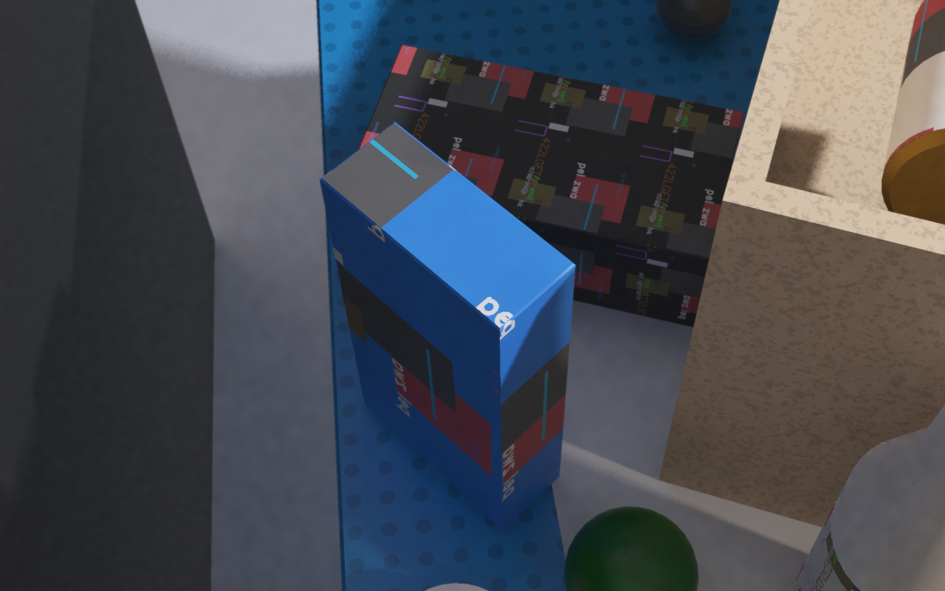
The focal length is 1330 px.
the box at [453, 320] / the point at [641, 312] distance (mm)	204
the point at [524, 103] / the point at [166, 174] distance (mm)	680
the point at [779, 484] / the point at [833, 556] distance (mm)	103
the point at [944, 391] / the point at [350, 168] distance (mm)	232
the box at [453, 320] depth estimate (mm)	480
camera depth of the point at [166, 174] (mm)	1262
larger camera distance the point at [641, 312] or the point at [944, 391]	point at [641, 312]
